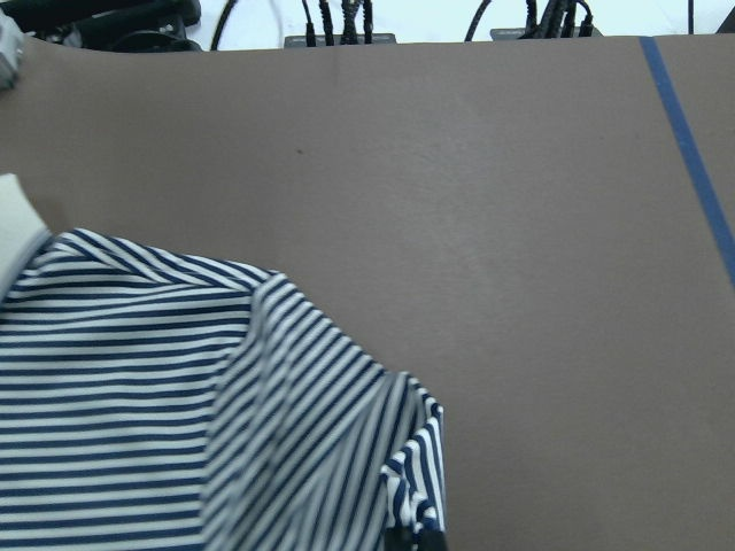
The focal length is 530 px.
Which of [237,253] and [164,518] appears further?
[237,253]

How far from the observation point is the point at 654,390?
23.7 centimetres

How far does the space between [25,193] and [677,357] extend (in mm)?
332

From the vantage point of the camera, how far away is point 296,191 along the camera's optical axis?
0.279m

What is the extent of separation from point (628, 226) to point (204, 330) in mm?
216

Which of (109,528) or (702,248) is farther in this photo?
(702,248)

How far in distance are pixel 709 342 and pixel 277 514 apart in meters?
0.208

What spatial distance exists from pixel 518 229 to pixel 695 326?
9.4 centimetres

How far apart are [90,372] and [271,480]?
0.095 meters

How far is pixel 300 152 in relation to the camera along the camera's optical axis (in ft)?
0.951

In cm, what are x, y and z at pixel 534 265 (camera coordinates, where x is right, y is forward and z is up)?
(8.2, 26.3, 0.4)

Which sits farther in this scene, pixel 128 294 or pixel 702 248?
pixel 702 248

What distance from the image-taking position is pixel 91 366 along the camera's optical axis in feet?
0.768

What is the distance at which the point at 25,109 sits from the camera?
297mm

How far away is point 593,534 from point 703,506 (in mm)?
49

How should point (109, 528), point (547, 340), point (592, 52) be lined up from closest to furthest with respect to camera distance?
point (109, 528), point (547, 340), point (592, 52)

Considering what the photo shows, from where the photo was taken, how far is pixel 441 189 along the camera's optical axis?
28.1cm

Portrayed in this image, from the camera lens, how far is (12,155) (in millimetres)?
285

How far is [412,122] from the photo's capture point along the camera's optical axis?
0.984 feet

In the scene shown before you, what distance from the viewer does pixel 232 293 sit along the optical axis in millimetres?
242

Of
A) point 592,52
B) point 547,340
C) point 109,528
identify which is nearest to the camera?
point 109,528

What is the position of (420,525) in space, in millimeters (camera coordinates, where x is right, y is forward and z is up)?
(15, 153, -72)

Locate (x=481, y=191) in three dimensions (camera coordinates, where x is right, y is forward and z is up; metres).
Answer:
(0.060, 0.281, 0.044)
